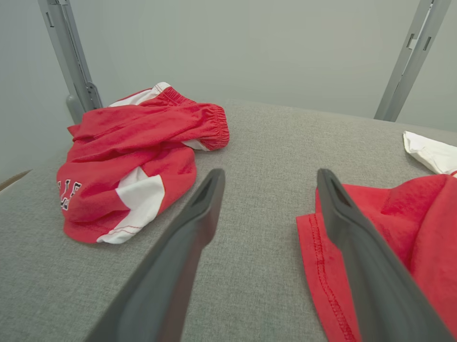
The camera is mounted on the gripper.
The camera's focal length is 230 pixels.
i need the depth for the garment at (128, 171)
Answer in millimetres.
about 220 mm
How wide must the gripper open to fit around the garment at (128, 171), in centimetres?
about 17.7 cm
